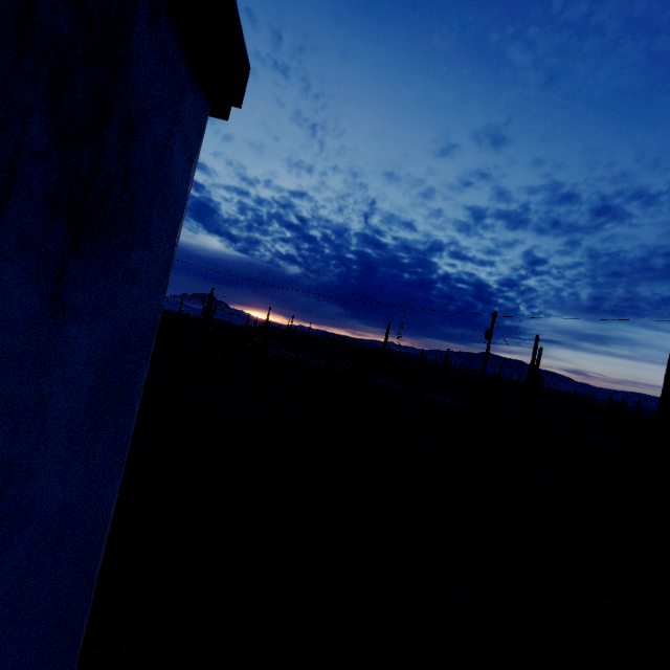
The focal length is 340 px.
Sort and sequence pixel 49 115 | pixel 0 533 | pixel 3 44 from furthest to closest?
pixel 0 533, pixel 49 115, pixel 3 44

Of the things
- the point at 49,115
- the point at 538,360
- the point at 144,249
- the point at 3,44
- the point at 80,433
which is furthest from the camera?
the point at 538,360

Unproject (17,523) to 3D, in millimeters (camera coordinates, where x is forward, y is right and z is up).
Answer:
(788, -747, -445)

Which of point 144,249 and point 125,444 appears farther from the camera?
point 125,444

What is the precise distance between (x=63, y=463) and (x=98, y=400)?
18 centimetres

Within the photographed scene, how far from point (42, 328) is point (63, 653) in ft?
3.86

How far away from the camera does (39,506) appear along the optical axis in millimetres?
849

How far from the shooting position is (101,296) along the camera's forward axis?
908 mm

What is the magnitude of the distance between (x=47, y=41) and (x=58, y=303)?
497 millimetres

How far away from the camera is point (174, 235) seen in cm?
125

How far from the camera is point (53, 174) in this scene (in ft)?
2.23

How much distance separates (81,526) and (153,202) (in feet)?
3.43

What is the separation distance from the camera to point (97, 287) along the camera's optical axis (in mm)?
887

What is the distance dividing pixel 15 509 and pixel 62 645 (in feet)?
2.36

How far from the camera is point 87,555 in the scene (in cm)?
113

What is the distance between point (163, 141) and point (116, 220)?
1.08ft

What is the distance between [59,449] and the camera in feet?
2.87

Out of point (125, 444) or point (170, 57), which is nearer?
point (170, 57)

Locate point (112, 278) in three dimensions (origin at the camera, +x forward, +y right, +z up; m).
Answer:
(0.94, -0.62, 0.16)

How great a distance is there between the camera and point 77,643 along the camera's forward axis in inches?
47.4

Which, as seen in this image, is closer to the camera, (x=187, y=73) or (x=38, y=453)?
(x=38, y=453)

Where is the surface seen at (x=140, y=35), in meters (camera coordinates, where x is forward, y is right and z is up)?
(0.84, -0.49, 0.75)

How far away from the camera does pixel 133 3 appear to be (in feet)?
2.59
